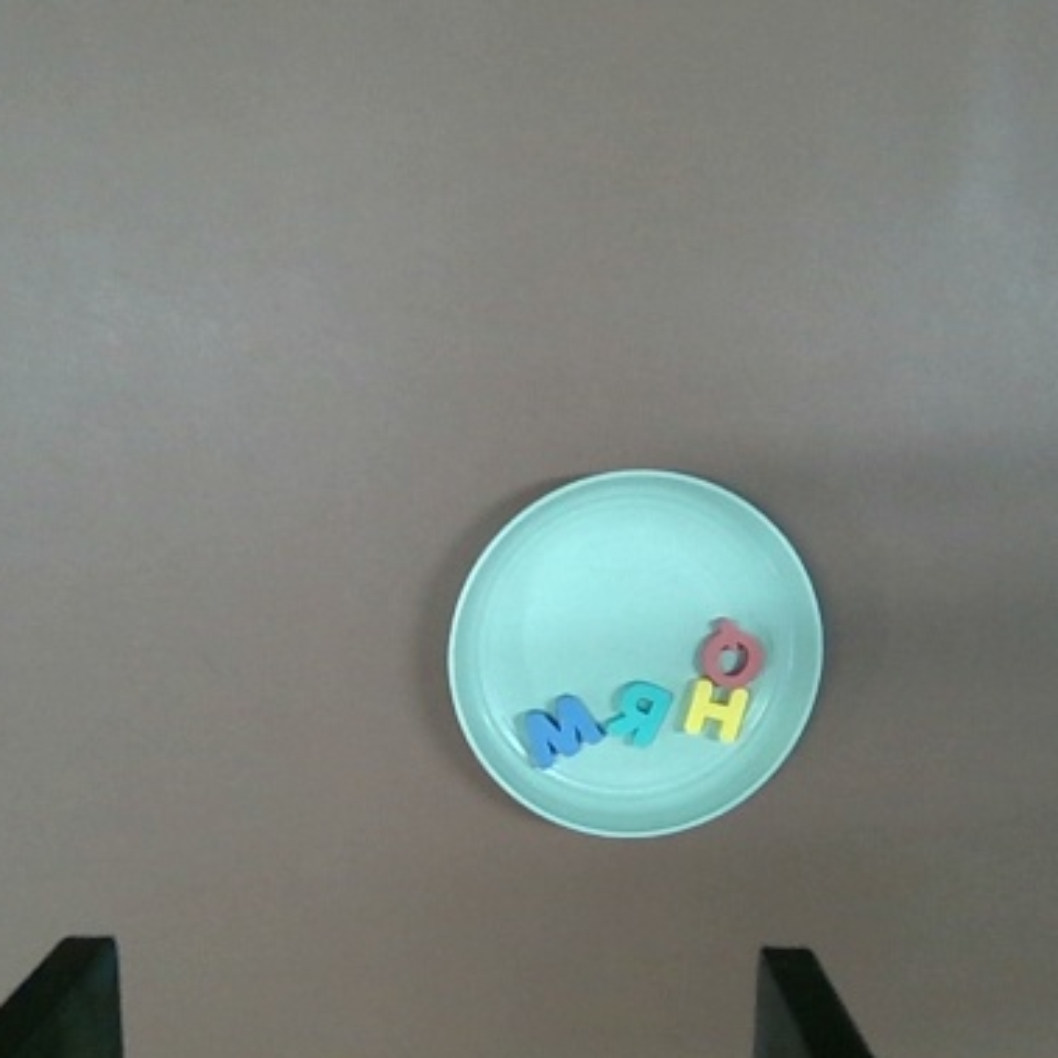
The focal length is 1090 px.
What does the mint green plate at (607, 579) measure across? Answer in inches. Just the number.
7.8
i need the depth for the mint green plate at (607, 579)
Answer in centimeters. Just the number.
58.8
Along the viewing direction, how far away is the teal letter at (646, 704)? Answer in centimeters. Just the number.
59.5
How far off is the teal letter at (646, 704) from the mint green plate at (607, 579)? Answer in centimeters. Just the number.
7.3
